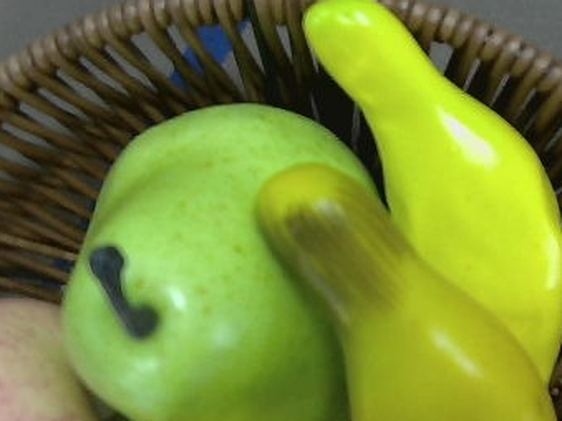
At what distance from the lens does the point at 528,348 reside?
147 millimetres

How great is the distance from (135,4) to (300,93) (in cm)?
4.1

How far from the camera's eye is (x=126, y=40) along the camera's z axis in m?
0.167

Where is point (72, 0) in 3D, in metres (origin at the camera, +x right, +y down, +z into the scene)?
(-0.055, -0.055, 0.207)

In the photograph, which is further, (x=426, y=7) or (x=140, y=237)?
(x=426, y=7)

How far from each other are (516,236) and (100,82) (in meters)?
0.097

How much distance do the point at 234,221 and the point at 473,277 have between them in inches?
1.89

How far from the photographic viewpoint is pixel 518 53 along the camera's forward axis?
5.66 inches

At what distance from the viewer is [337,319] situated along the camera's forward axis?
0.126 meters

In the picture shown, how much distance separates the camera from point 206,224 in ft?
0.409

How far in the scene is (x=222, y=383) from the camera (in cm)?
12.6

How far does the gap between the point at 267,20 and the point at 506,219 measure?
63mm

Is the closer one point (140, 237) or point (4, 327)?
point (140, 237)

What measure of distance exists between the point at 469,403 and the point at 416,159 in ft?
0.153

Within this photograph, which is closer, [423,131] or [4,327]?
[423,131]

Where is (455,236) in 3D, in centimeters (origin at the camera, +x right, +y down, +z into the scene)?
(3.3, 0.5, 14.3)

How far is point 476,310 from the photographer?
0.418ft

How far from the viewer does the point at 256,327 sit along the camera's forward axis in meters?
0.124

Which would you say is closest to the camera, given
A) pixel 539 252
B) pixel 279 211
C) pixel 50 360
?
pixel 279 211

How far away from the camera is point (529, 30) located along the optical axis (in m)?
0.183

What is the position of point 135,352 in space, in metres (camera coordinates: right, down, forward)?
(-0.022, 0.022, 0.122)

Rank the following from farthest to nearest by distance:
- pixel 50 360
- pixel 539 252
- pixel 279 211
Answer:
pixel 50 360 → pixel 539 252 → pixel 279 211
